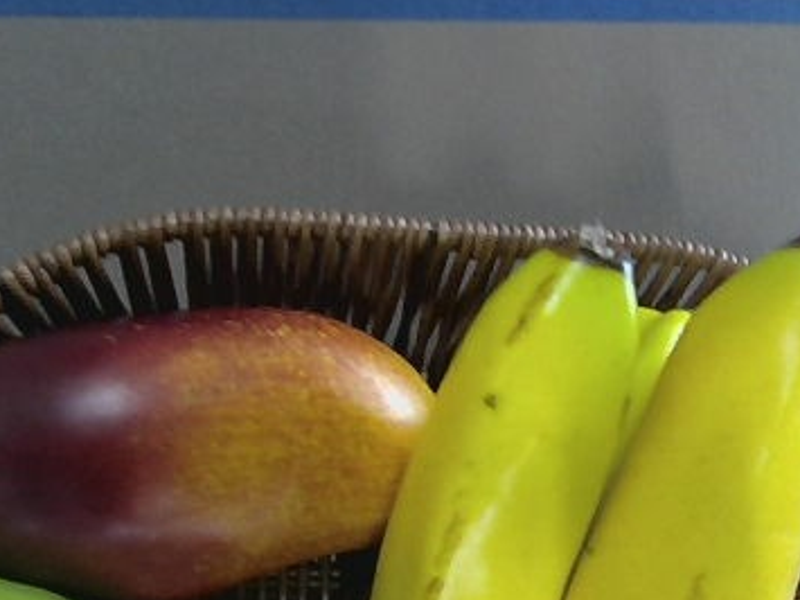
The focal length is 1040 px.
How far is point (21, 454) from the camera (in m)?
0.209
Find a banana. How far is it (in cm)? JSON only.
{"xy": [686, 576], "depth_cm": 19.5}
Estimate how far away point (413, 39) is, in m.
0.304
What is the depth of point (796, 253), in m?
0.218
